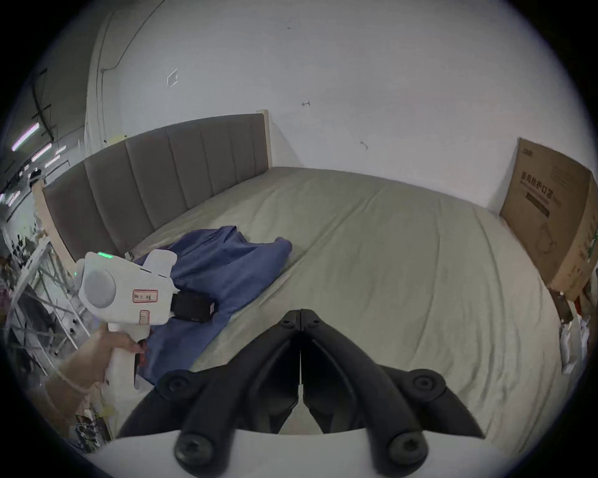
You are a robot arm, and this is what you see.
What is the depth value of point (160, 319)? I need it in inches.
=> 6.5in
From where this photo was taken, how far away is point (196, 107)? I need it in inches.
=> 41.3in
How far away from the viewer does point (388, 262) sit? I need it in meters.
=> 0.348m
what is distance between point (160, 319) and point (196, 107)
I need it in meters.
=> 1.653m
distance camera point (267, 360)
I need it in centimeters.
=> 6.2cm
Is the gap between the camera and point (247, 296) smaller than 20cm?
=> no
